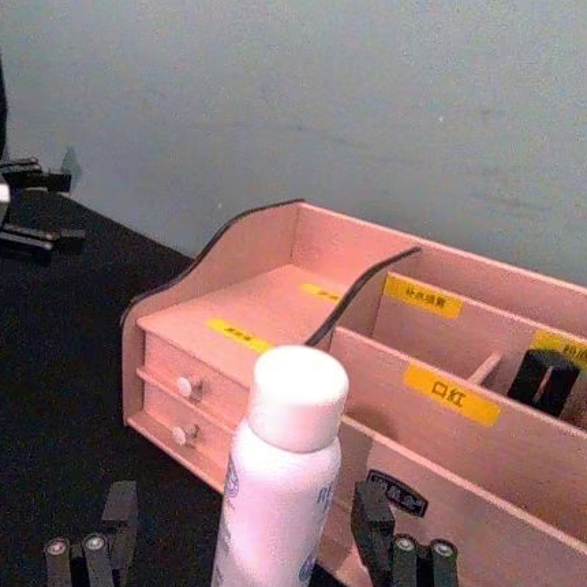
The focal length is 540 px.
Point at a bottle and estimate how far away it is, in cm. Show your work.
Position in the image: (283, 467)
Edge pixels: (228, 472), (333, 490)
Size in the image = sqrt((333 - 228)^2 + (490 - 472)^2) = 107 px
Real size ≈ 4.1 cm
Depth = focal length * real size / size in the image = 540 * 4.1 / 107 = 20.7 cm
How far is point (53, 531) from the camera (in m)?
0.299
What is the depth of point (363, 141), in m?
0.478
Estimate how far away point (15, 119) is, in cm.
93.5
